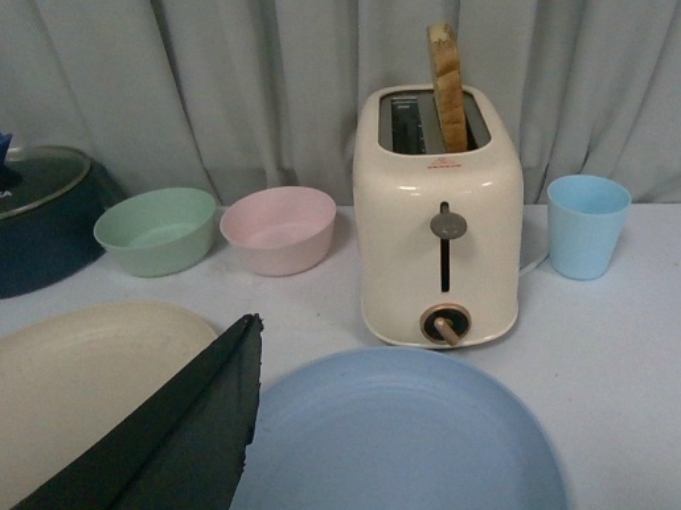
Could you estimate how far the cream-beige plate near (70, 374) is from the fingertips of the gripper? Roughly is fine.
roughly 44 centimetres
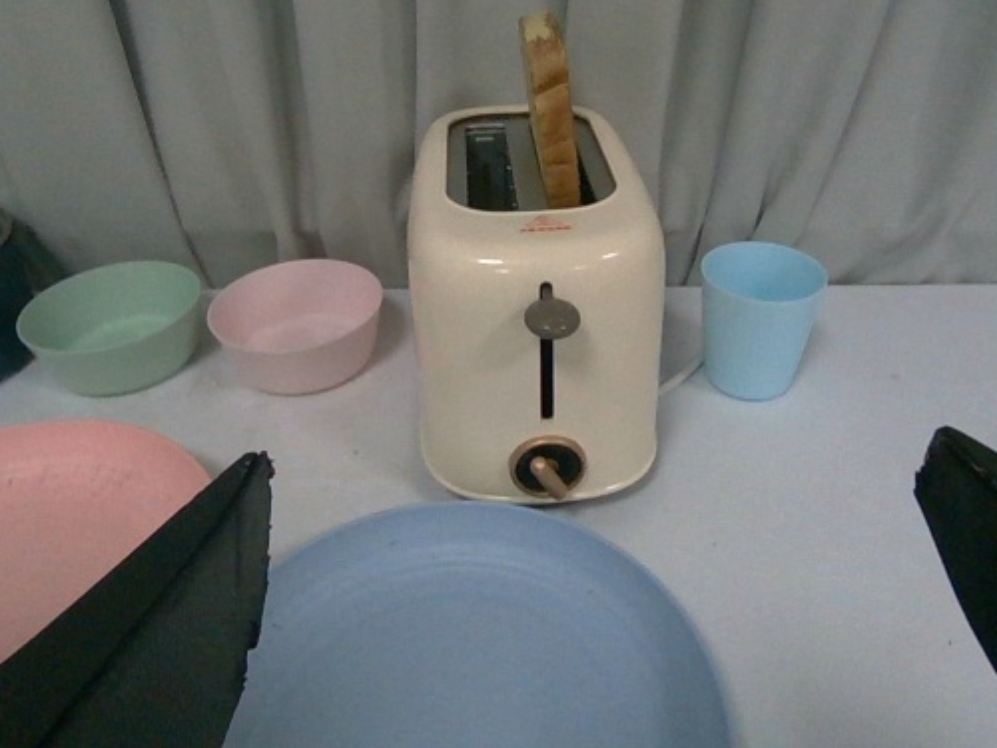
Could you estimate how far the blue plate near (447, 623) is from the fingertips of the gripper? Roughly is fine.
roughly 30 centimetres
